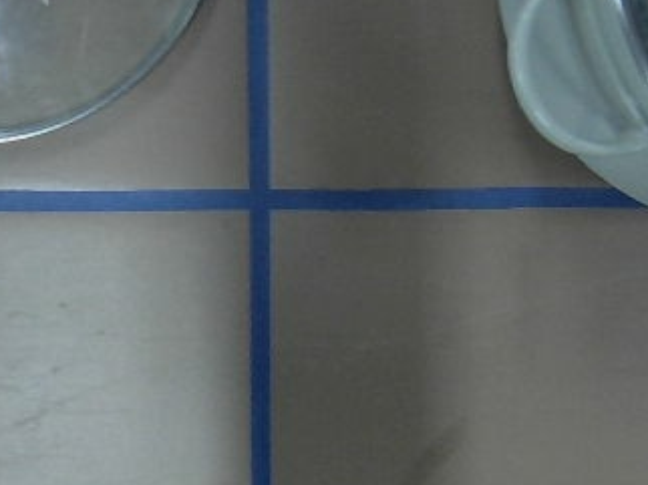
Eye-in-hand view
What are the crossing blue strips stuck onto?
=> A brownish-grey metallic-looking surface
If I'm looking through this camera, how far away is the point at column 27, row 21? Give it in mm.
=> 427 mm
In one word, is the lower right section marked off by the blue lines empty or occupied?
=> Empty
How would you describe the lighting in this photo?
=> Dim and uneven
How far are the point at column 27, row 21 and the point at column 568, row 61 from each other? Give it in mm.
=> 241 mm
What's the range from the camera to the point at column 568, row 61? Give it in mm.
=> 353 mm
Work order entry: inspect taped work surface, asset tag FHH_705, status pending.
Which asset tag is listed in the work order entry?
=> The asset tag listed is FHH_705.
